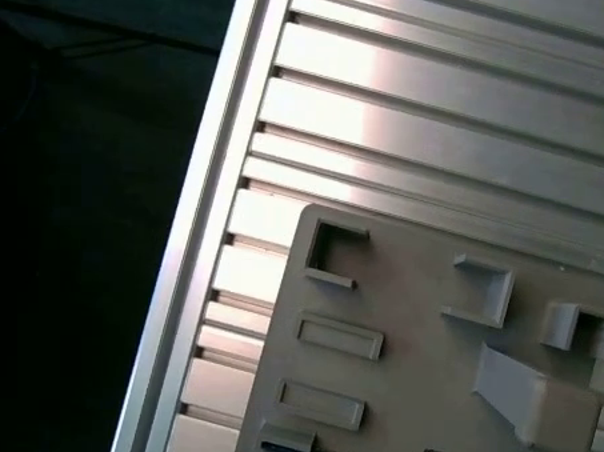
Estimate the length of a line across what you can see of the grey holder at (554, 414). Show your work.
Actual size ≈ 2.8 cm
Edges: (518, 438), (546, 376)
Size in pixels = √((546 - 518)² + (438 - 376)²) = 68 px
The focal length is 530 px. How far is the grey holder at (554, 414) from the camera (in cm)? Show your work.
Distance from the camera = focal length × actual size / size in pixels = 530 × 2.8 / 68 = 21.8 cm
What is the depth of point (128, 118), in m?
1.181
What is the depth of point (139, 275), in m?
1.171
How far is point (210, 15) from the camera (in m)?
1.195
